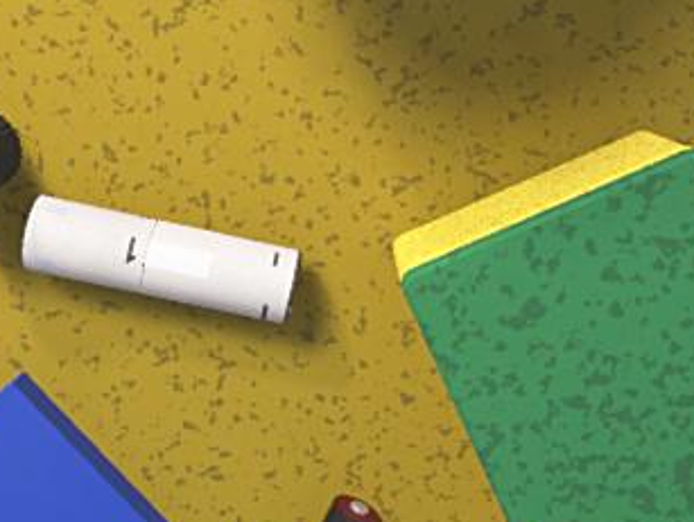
camera to the spot at pixel (428, 459) distance pls
Give it in millimeters.
266mm
Of the spot at pixel (132, 480) and the sponge at (625, 396), which is a longer way from the camera?
The spot at pixel (132, 480)
Report the point-to-point distance between the spot at pixel (274, 19) and the battery at (161, 258). Give it in millimeters.
63mm
What is the distance between the sponge at (625, 396) and the spot at pixel (132, 480), measured point to point (millimeters)?
131mm
What's the range from the camera to the battery at (161, 258) (millimeters)?
234mm
